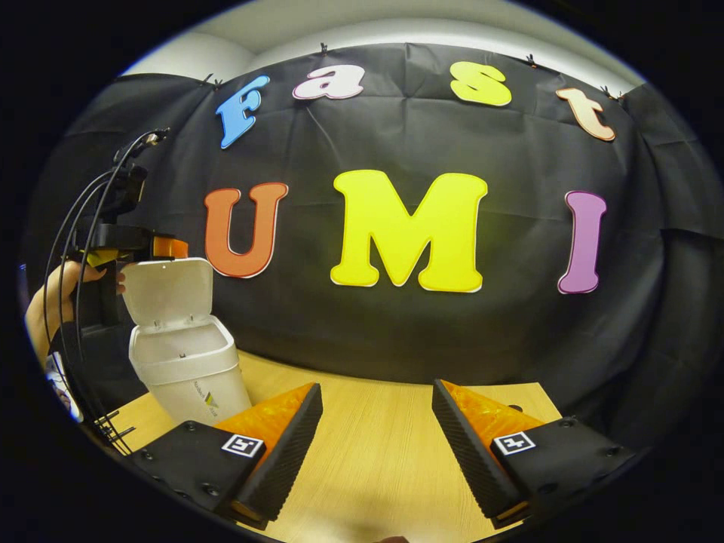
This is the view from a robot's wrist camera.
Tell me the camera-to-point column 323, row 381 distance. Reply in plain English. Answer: Depth: 712 millimeters.
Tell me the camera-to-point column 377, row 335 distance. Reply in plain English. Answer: Depth: 664 millimeters.
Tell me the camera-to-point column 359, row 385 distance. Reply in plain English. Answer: Depth: 699 millimeters.
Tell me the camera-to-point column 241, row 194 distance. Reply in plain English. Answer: Depth: 672 millimeters.
